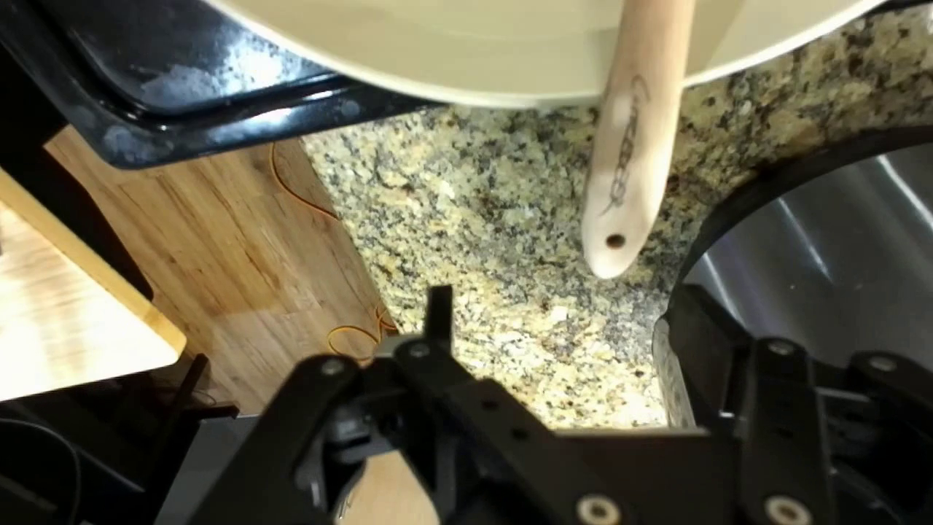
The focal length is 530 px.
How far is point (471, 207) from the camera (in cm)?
34.4
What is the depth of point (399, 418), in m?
0.117
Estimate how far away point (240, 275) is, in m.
1.704
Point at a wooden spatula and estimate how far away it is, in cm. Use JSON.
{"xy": [633, 143], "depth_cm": 14.4}
